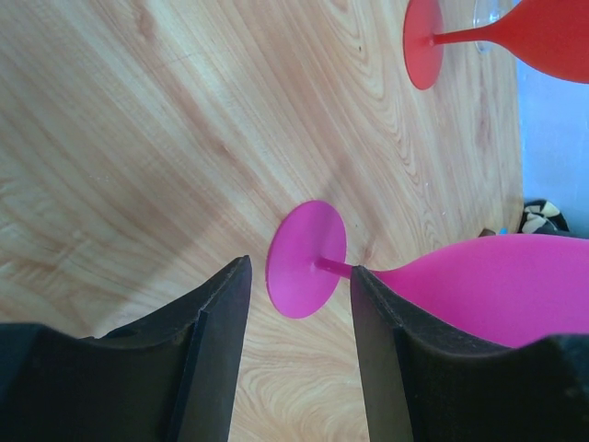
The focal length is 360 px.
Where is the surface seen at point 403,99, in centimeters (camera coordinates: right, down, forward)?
(8.2, -9.9, 28.4)

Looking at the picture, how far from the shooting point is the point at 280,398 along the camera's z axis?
0.747 ft

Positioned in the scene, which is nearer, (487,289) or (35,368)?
(35,368)

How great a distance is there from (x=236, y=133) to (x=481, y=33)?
21.1cm

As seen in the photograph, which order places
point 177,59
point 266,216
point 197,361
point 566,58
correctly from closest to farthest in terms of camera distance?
point 197,361 < point 177,59 < point 266,216 < point 566,58

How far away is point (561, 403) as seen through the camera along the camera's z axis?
1.30 inches

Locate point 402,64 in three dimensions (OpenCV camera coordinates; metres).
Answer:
(0.079, -0.123, 0.275)

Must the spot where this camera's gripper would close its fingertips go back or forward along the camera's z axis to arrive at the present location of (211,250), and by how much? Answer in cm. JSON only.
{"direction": "forward", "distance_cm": 2.0}

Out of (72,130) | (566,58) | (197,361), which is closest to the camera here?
(197,361)

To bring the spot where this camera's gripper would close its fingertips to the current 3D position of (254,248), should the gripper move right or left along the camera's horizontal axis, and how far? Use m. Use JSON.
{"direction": "left", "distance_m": 0.023}

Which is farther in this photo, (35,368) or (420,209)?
(420,209)

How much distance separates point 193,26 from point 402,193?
21.8cm

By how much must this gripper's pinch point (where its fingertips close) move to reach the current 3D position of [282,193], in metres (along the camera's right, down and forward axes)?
(-0.009, -0.035, 0.050)

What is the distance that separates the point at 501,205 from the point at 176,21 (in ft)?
1.930

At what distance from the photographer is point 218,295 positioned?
0.103 meters

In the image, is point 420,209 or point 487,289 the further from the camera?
point 420,209

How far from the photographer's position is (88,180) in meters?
0.125

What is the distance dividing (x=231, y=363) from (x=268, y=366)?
10.7 cm

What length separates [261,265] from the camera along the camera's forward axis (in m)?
0.196

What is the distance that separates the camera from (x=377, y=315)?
0.308 feet

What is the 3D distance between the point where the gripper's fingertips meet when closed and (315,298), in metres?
0.091

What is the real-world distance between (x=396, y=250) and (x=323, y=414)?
0.147 m

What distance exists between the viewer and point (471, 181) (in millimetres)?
448

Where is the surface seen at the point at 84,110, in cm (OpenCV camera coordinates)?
(-7.3, -3.8, 12.0)

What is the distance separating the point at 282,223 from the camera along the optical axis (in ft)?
0.663

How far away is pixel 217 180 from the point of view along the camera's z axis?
16.5 cm
